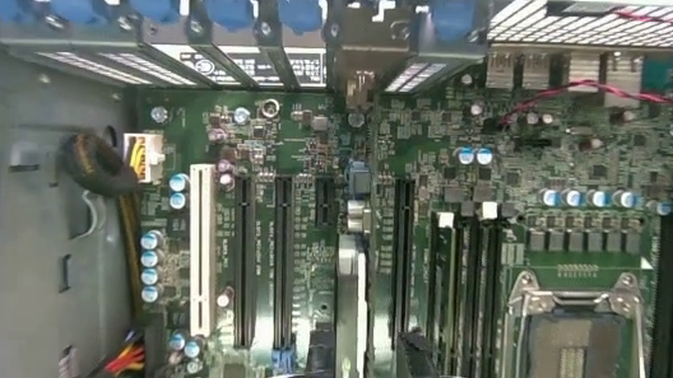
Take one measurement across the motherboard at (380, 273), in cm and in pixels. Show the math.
Actual span ≈ 27.3 cm
Endpoints: (143, 296), (659, 248)
Span in pixels = √((659 - 143)² + (296 - 248)²) = 518 px
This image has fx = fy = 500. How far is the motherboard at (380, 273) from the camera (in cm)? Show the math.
Depth = focal length · actual span / span in pixels = 500 · 27.3 / 518 = 26.4 cm
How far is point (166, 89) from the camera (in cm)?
25.3
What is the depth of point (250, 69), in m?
0.193
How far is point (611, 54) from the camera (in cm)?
22.9
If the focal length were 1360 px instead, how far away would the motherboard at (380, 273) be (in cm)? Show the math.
Depth = focal length · actual span / span in pixels = 1360 · 27.3 / 518 = 71.7 cm
